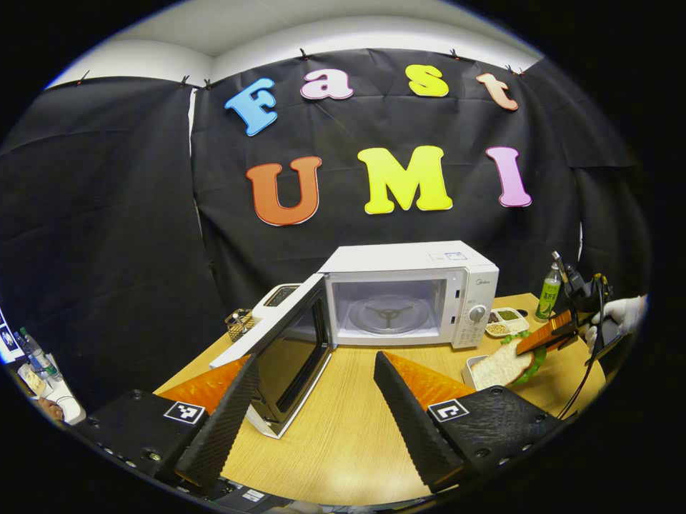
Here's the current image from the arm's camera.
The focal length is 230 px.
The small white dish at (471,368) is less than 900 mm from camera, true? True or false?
True.
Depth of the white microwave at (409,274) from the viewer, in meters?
0.447
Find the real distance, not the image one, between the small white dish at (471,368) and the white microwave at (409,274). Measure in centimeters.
26.0
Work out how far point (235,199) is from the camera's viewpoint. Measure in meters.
0.805
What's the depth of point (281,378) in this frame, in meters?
0.296
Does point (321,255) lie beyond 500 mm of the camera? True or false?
True.
